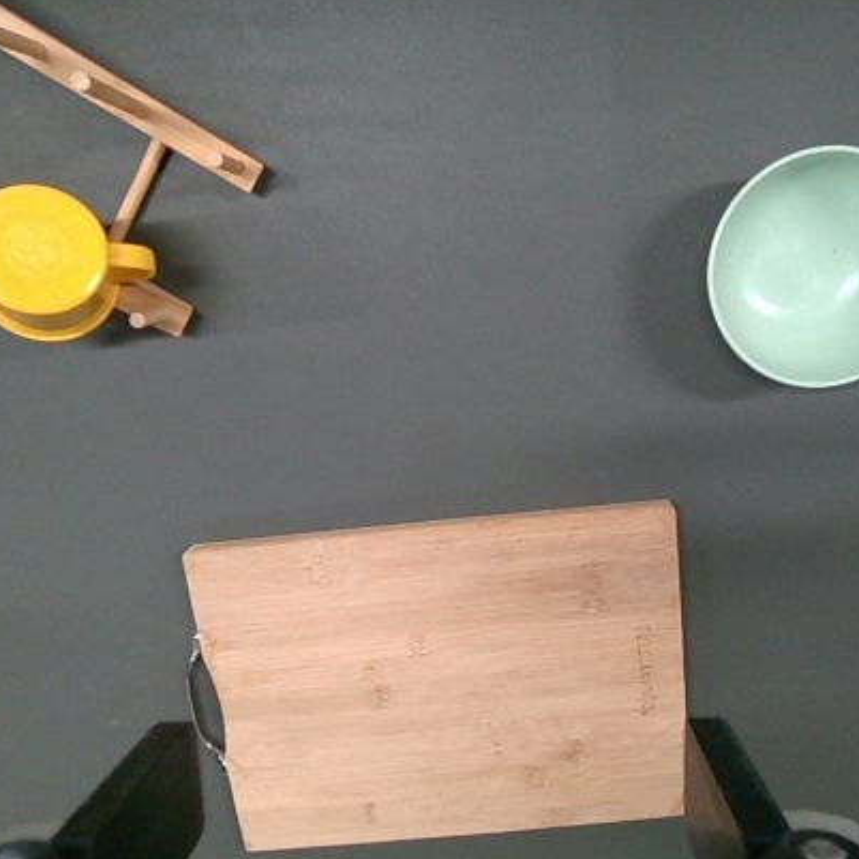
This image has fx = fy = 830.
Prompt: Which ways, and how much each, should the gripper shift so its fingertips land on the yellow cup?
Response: left by 22.0 cm, then up by 13.6 cm, then forward by 26.8 cm

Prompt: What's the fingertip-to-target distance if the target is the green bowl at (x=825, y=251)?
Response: about 44.6 cm

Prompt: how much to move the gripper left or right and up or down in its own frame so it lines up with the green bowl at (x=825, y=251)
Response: right by 21.1 cm, then up by 15.9 cm

